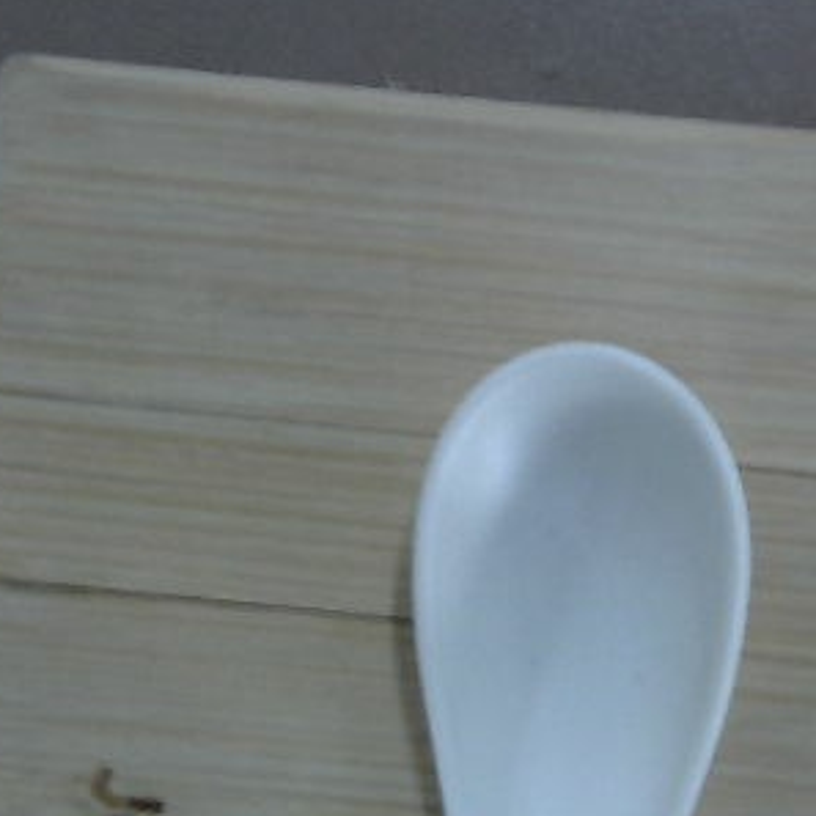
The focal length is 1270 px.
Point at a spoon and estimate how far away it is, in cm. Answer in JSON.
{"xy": [581, 534], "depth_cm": 15.1}
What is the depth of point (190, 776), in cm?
15.2
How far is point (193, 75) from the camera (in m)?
0.153
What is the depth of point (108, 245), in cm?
15.2
